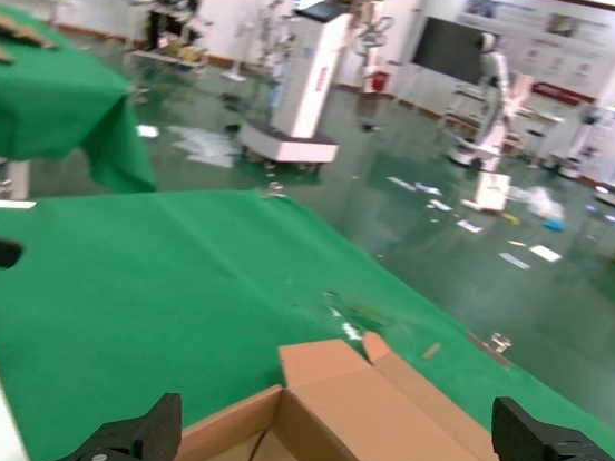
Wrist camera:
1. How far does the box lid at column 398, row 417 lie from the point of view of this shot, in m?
0.47 metres
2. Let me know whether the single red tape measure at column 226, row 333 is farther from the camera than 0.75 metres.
not in frame
